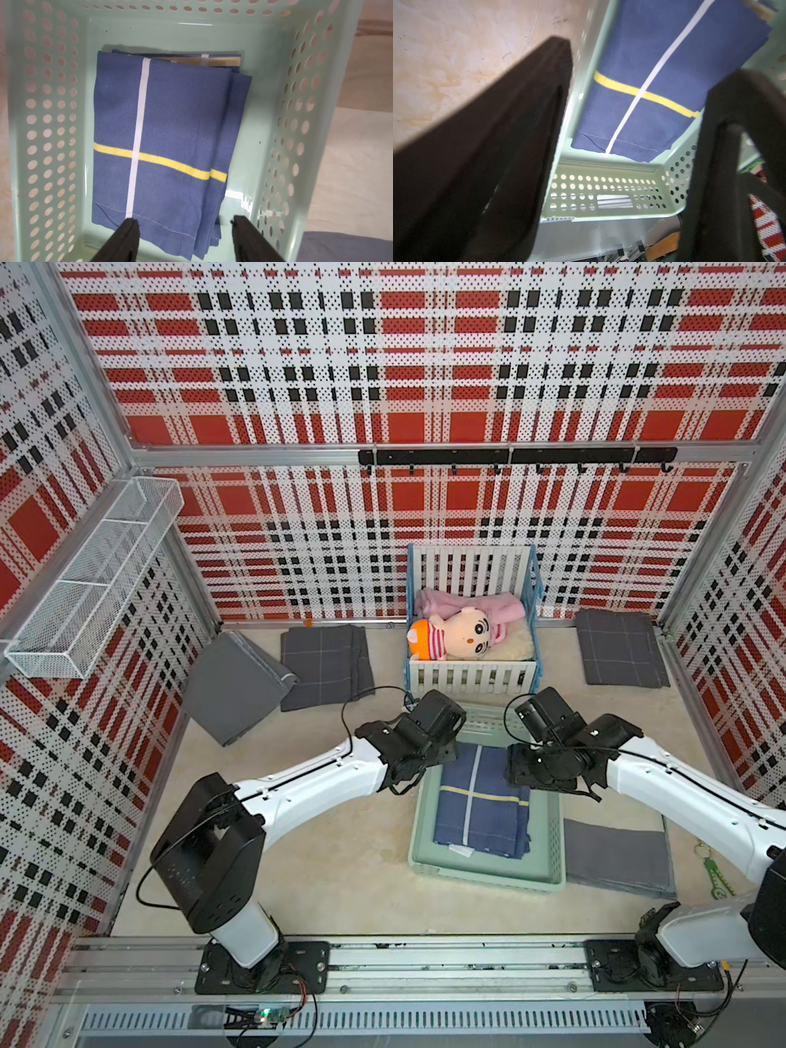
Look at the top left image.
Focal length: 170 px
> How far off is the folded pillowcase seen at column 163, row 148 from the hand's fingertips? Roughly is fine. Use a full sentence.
The separation between the fingertips and the folded pillowcase seen at column 163, row 148 measures 10 cm.
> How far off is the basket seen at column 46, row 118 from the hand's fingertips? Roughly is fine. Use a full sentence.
The separation between the fingertips and the basket seen at column 46, row 118 measures 18 cm.
